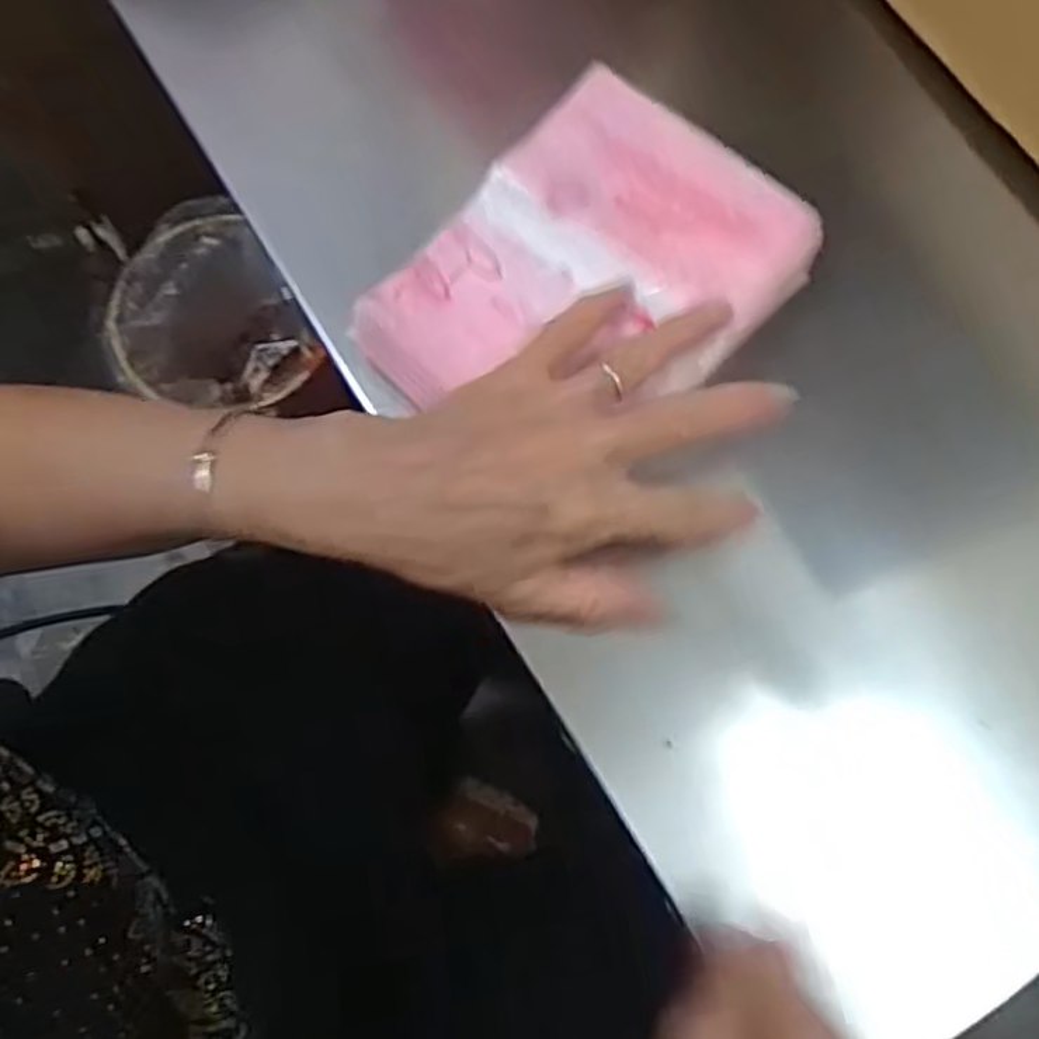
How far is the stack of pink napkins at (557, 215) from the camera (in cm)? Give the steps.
Opposite edges: (413, 406), (695, 125)
Physical size ~ 16.8 cm
Size in the image = sqrt((695 - 413)**2 + (406 - 125)**2) = 398 px
Focal length ~ 910 px
Distance from the camera = focal length * physical size / size in the image = 910 * 16.8 / 398 = 38.4 cm
